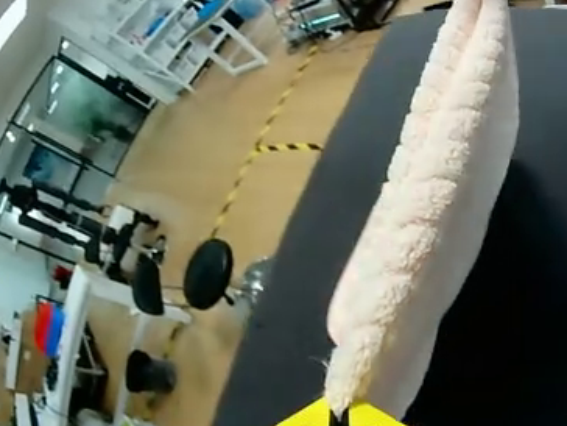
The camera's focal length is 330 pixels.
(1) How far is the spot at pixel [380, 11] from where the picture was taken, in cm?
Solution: Maybe 195.4 cm.
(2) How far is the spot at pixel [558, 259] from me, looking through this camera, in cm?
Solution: Its depth is about 26.1 cm.
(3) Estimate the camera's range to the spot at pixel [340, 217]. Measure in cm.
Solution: The camera is 47.8 cm from the spot at pixel [340, 217].
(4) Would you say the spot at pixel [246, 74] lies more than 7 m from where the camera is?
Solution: no
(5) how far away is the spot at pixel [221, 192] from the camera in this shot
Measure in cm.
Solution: It's about 211.8 cm away.
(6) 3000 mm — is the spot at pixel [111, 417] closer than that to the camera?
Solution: yes
